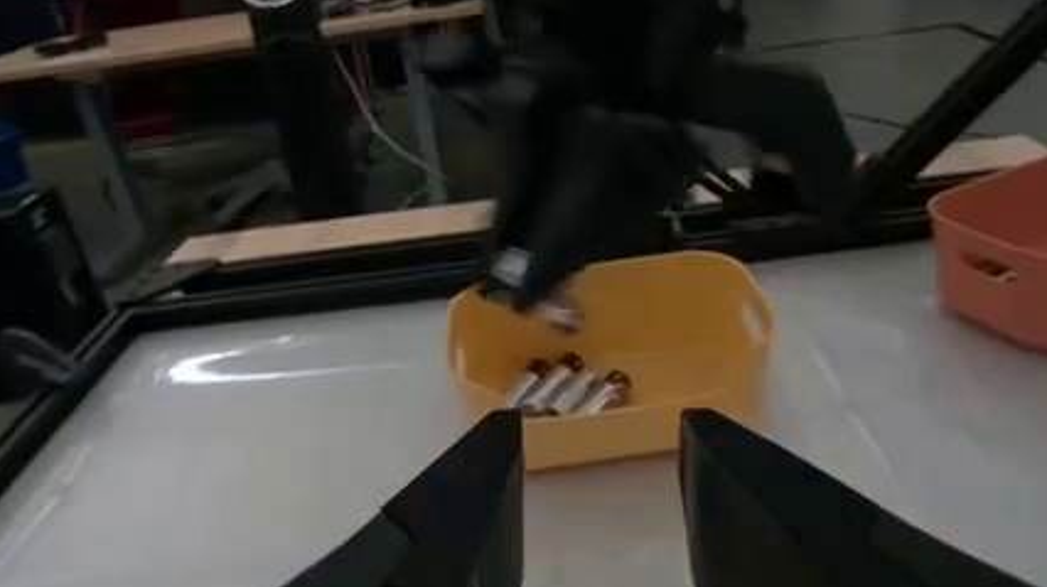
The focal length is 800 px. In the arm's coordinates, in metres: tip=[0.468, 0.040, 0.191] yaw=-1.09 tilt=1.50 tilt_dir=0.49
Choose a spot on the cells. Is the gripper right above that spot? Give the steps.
Cells: pixel (559, 384)
Spot straight below the gripper: below the image
Gap right in the image ≈ -0.015 m
Gap up in the image ≈ 0.273 m
Image right, in the arm's axes = (cos(yaw), sin(yaw)) = (cos(-1.09), sin(-1.09)) = (0.462, -0.887)
Image up, in the arm's axes = (-sin(yaw), cos(yaw)) = (0.887, 0.462)
Move = gap right · image right + gap up · image up = -0.015 · (0.462, -0.887) + 0.273 · (0.887, 0.462) = (0.235, 0.139) m
New position = tip + move = (0.468, 0.040) + (0.235, 0.139) = (0.703, 0.179) m
Distance to move = √(0.235² + 0.139²) = 0.273 m
Lined up (within 0.02 m)? 0.273 ≥ 0.02, so no
